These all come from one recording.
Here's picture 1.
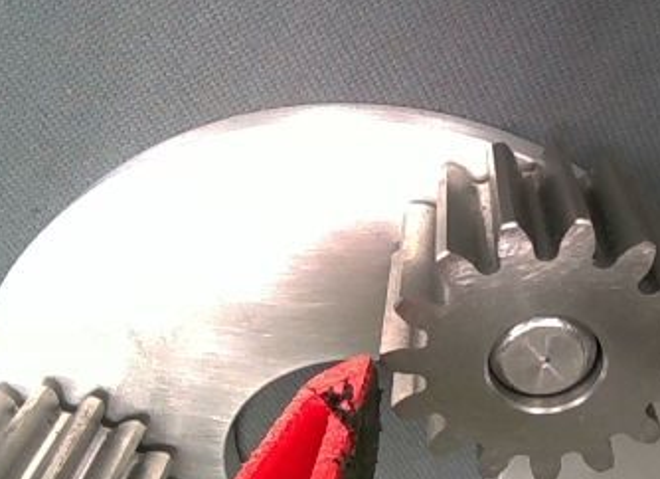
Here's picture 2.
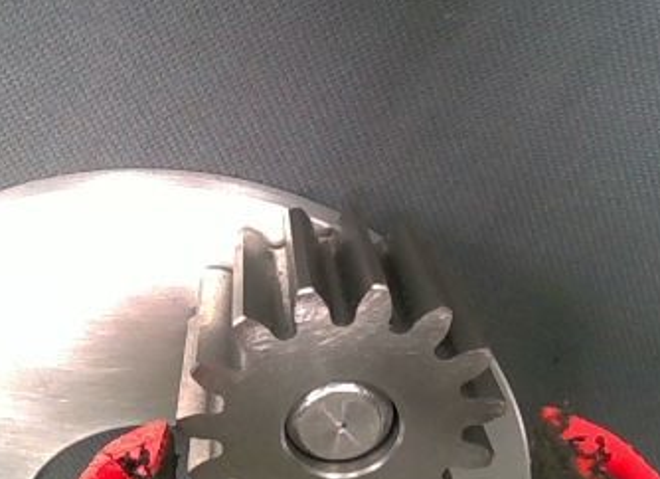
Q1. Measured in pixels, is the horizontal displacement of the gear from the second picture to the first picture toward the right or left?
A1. right

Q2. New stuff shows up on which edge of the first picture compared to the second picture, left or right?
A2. left

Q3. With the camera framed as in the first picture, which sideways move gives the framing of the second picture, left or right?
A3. right

